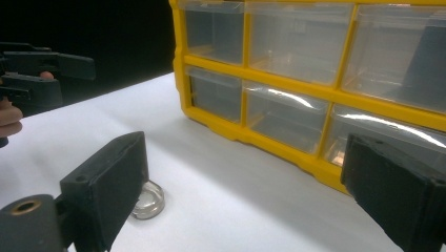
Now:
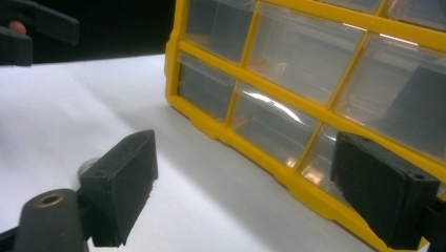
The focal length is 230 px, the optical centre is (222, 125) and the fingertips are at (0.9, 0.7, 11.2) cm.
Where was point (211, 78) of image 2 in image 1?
[220, 83]
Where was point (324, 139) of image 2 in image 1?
[338, 118]
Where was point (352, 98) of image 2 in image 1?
[361, 72]
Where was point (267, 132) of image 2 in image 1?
[283, 124]
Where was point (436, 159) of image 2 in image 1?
out of view
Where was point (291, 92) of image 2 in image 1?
[296, 79]
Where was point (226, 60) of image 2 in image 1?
[229, 63]
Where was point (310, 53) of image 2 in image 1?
[308, 38]
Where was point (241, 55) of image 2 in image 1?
[242, 55]
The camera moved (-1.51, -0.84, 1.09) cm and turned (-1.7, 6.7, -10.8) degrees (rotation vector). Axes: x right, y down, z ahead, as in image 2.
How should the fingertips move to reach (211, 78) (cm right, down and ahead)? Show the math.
Same point in image 1: (220, 83)
Lens distortion: small
With the camera's turn undone = (220, 83) rotated by (1.7, -6.7, 10.8) degrees = (202, 73)
Disparity in x = 202 - 211 = -9 px, too small to triangulate
Depth ≈ 32.7 cm
Right of the camera = (x - centre x) · depth / focal length = (211 - 222) · 32.7 / 230 = -1.6 cm
Down from the camera = (y - centre y) · depth / focal length = (78 - 125) · 32.7 / 230 = -6.7 cm
Offset = (right, down, depth) - fingertips = (-1.6, -6.7, 32.7) - (0.9, 0.7, 11.2) = (-2.5, -7.4, 21.5) cm
Is that point where the fingertips would close? no
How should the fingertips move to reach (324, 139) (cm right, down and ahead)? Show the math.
Same point in image 1: (338, 118)
Lens distortion: small
With the camera's turn undone = (338, 118) rotated by (1.7, -6.7, 10.8) degrees = (306, 130)
Disparity in x = 306 - 324 = -18 px
Pixels from centre = 306 - 222 = 84 px
Depth = (focal length · move right - pixels from centre · move ahead) / disparity = (230 · (-1.51) - 84 · 1.09) / (-18) = (-347.3 - 91.56) / (-18) = -438.86 / (-18) = 24.4 cm
Right of the camera = (x - centre x) · depth / focal length = (324 - 222) · 24.4 / 230 = 10.8 cm
Down from the camera = (y - centre y) · depth / focal length = (139 - 125) · 24.4 / 230 = 1.5 cm
Offset = (right, down, depth) - fingertips = (10.8, 1.5, 24.4) - (0.9, 0.7, 11.2) = (9.9, 0.8, 13.2) cm
Is that point where the fingertips would close? no
